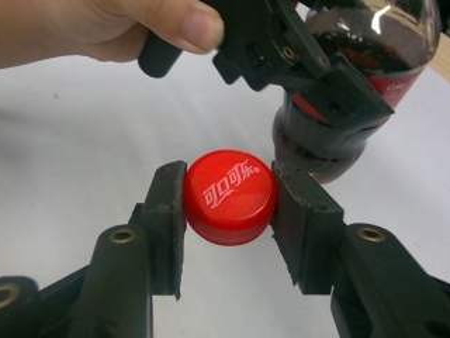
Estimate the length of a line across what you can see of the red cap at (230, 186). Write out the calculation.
True size ≈ 2.8 cm
Opposite edges: (230, 149), (230, 245)
Size in pixels = 245 - 149 = 96 px
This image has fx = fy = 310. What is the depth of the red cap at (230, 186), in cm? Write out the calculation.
Depth = focal length · true size / size in pixels = 310 · 2.8 / 96 = 9.0 cm
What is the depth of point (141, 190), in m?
0.28
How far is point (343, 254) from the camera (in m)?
0.07
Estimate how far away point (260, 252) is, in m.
0.25
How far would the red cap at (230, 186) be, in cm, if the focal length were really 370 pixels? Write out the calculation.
Depth = focal length · true size / size in pixels = 370 · 2.8 / 96 = 10.8 cm
